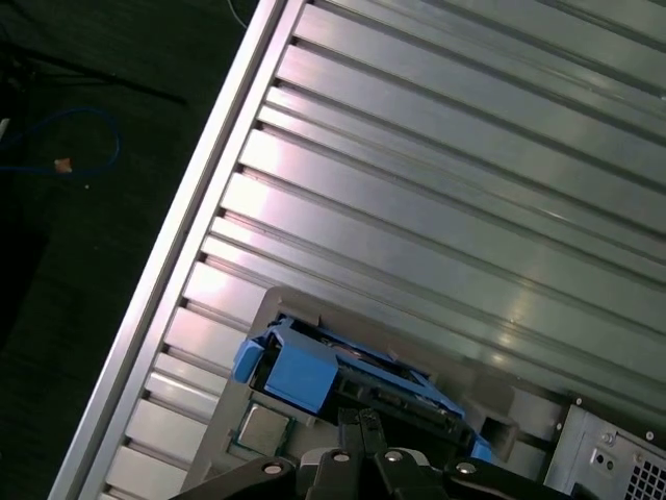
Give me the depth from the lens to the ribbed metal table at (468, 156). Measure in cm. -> 34.5 centimetres.
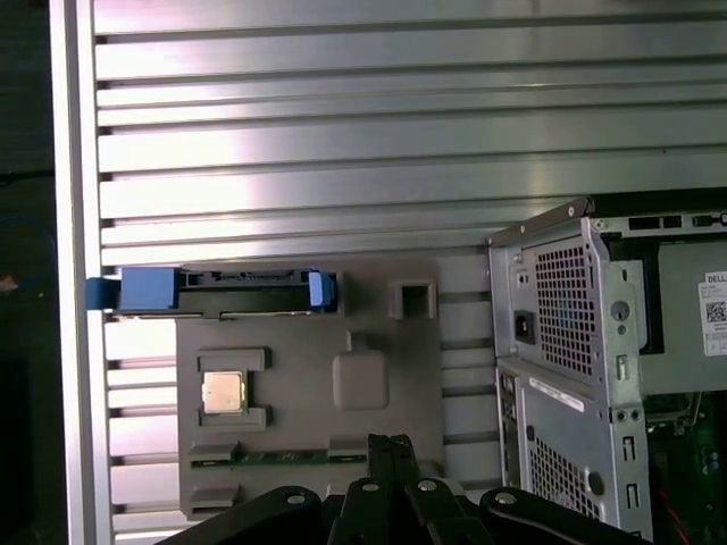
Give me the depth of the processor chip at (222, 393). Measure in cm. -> 35.3 centimetres.
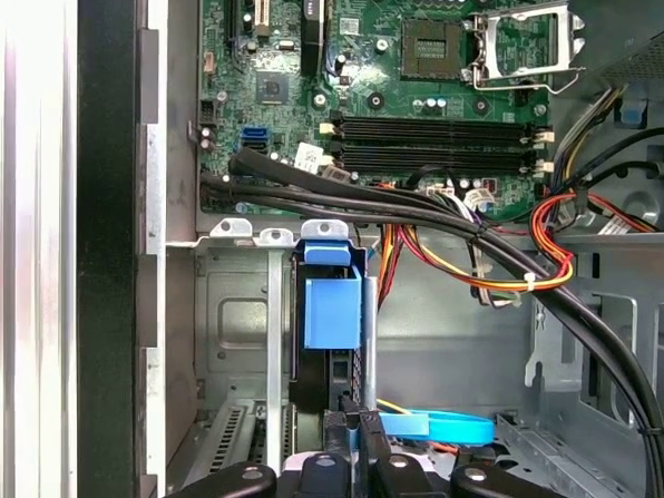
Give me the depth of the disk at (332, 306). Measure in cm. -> 16.4 centimetres.
